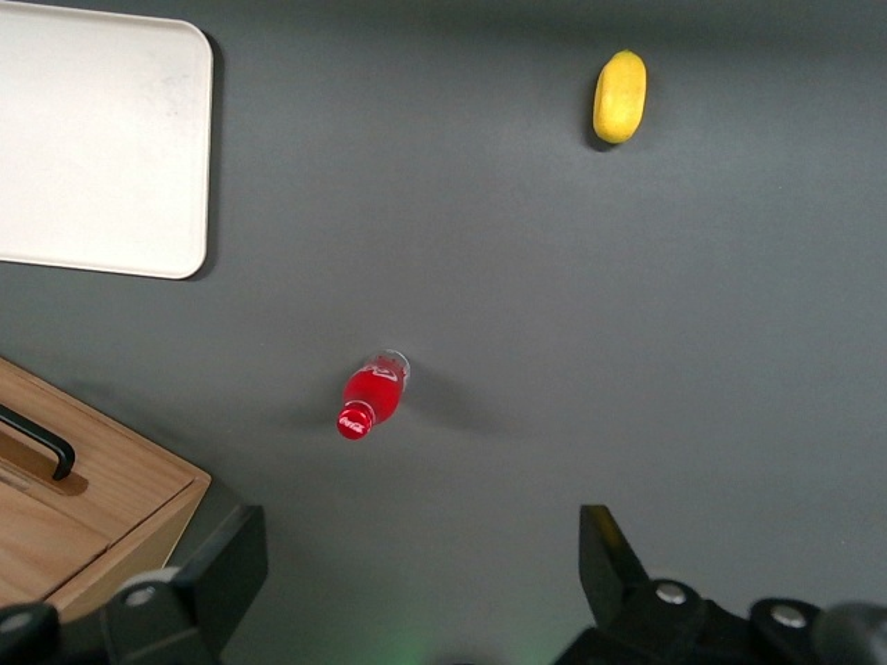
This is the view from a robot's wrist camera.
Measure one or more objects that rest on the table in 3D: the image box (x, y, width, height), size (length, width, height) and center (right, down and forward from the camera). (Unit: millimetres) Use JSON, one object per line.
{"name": "red coca-cola bottle", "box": [337, 349, 73, 92], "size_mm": [43, 39, 195], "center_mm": [-58, 47, 514]}

